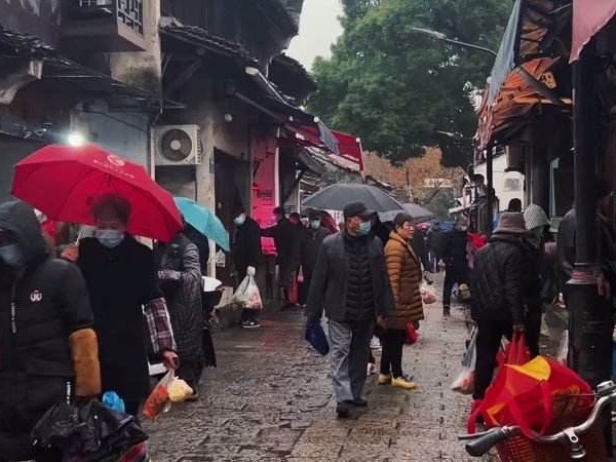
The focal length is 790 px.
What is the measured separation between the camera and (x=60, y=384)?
397cm

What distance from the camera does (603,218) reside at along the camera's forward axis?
5990 mm

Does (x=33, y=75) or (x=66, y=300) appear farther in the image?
(x=33, y=75)

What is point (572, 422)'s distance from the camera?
3.28m

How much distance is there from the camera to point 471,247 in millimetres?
15426

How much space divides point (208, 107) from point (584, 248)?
9.47 m

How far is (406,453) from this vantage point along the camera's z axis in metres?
6.11

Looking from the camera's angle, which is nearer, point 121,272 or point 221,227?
point 121,272

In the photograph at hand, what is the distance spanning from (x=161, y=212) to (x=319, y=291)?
8.39 ft

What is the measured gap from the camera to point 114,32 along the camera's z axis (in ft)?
30.5

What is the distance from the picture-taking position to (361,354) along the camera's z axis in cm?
761

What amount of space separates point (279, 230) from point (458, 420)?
29.0ft

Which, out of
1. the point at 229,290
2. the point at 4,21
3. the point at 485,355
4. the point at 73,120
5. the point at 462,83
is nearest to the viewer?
the point at 485,355

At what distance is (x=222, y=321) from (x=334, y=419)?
6.31 m

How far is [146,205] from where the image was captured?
5233 millimetres

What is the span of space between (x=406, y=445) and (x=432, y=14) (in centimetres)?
2769

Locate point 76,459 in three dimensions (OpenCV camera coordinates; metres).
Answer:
(-1.11, 1.10, 3.84)

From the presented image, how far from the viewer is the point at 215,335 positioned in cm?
1254

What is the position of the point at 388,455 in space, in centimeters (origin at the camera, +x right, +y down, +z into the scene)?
(62, 173, 606)

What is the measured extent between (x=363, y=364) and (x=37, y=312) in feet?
13.9

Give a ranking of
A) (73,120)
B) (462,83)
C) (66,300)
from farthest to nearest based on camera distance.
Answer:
(462,83) > (73,120) > (66,300)

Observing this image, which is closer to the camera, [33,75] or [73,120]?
[33,75]

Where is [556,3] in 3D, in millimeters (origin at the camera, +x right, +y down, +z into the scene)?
(1911, -1746, 6008)
